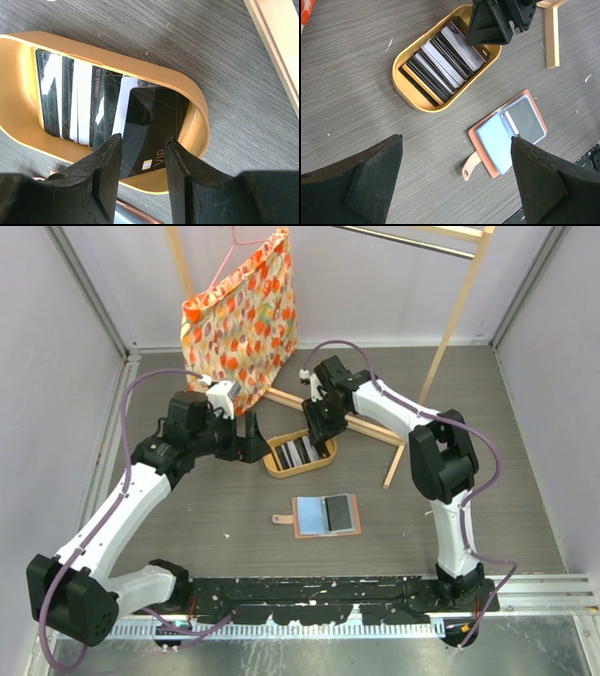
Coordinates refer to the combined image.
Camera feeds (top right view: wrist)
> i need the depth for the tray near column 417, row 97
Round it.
The tray near column 417, row 97 sits about 33 centimetres away.
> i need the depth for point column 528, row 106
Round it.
Point column 528, row 106 sits about 38 centimetres away.
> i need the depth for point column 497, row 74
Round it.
Point column 497, row 74 sits about 38 centimetres away.
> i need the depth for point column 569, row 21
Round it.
Point column 569, row 21 sits about 45 centimetres away.
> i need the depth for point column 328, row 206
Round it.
Point column 328, row 206 sits about 7 centimetres away.
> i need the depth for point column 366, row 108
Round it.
Point column 366, row 108 sits about 31 centimetres away.
